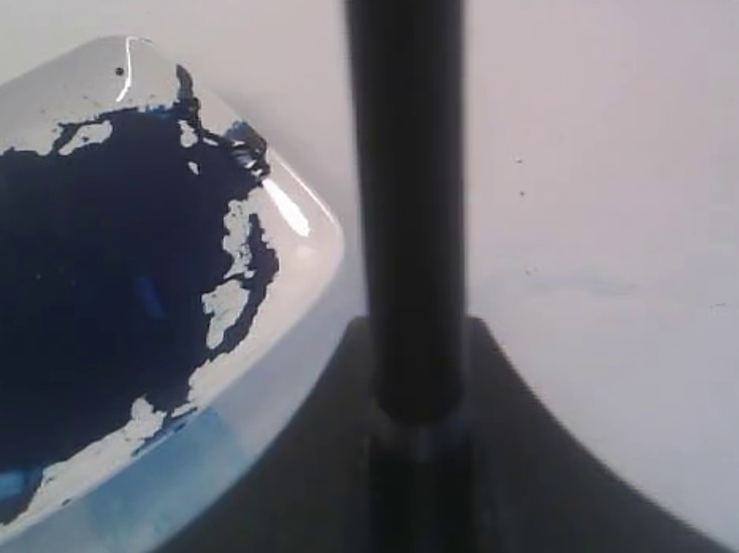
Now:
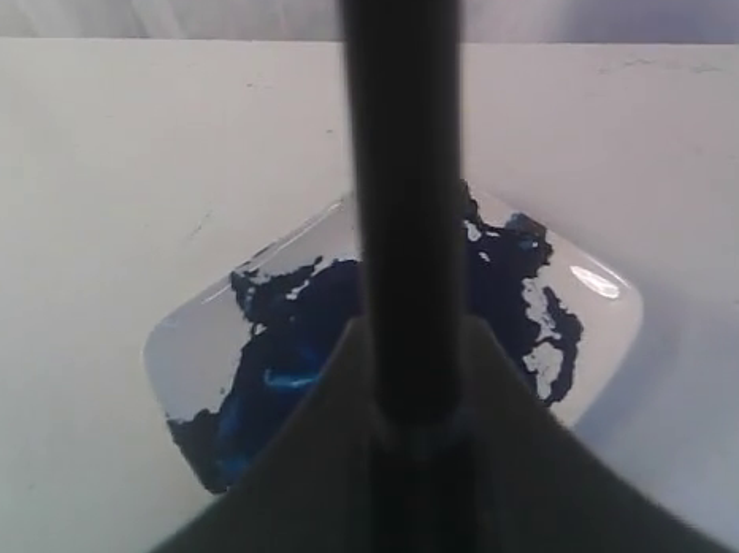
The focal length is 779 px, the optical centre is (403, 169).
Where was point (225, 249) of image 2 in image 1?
out of view
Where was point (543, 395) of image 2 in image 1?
[212, 345]
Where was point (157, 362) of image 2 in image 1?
out of view
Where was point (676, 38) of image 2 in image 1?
out of view
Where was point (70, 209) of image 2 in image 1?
out of view
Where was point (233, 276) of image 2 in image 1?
out of view
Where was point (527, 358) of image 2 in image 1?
[206, 297]
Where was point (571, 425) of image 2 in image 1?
[233, 382]
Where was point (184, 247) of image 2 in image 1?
out of view
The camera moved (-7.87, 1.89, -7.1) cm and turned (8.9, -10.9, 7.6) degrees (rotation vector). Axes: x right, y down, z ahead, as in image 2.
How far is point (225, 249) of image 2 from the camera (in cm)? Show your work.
Match in image 1: out of view, so can't triangulate
Depth ≈ 57.5 cm
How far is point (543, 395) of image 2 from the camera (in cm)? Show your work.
Match in image 1: (212, 345)
Lens distortion: small
Corrected for the turn = (212, 345) rotated by (-8.9, 10.9, -7.6) degrees = (392, 486)
Parallax in x = 392 − 543 = -151 px
Pixels from centre = 392 − 403 = -11 px
Depth = (focal length × move right − pixels from centre × move ahead) ÷ parallax = (779 × (-7.87) − (-11) × (-7.1)) ÷ (-151) = (-6130.73 − 78.1) ÷ (-151) = -6208.83 ÷ (-151) = 41.1 cm
